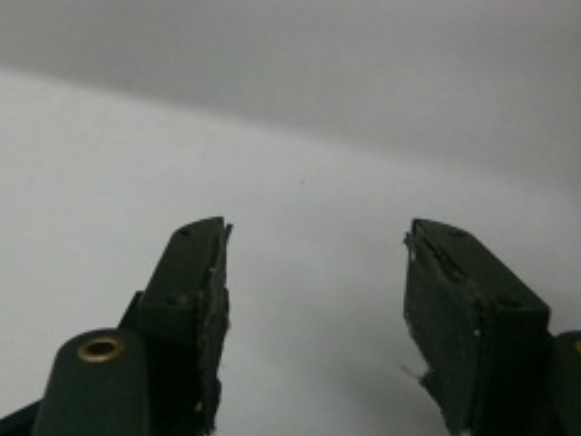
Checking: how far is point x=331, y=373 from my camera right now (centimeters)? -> Around 13.4 cm
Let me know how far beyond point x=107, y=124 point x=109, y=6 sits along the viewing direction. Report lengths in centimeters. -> Around 4.1 cm
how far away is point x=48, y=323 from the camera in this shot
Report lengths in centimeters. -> Around 15.8 cm
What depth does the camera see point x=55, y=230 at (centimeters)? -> Around 17.6 cm
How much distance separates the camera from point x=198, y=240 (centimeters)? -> Around 9.0 cm
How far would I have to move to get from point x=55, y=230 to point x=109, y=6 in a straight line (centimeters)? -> Around 11.8 cm
